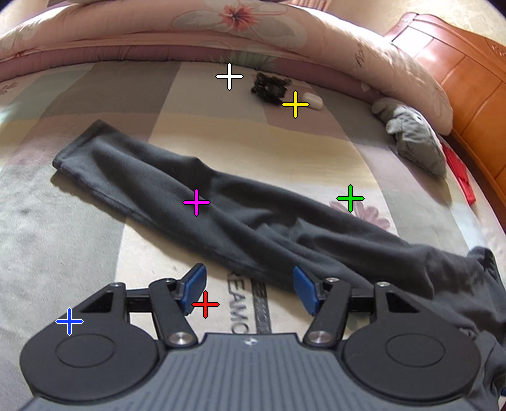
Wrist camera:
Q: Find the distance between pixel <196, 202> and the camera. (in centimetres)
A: 21.6
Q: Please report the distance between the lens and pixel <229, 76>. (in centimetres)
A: 46.4
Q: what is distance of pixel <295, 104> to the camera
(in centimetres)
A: 45.2
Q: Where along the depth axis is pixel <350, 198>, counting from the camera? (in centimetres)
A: 30.8
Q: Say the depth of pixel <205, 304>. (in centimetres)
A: 18.0
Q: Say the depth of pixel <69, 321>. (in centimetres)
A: 5.4
